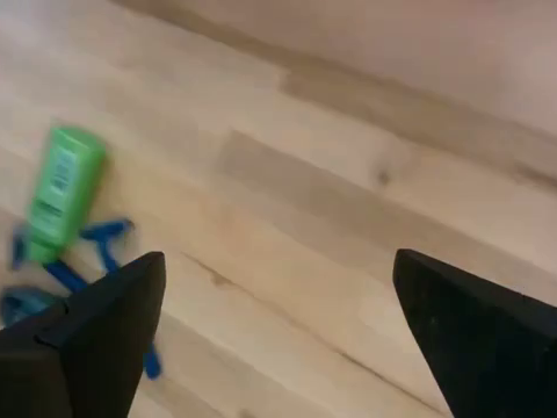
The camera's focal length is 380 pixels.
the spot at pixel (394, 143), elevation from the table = 0.0 inches
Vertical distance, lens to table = 8.5 inches
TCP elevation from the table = 4.4 inches
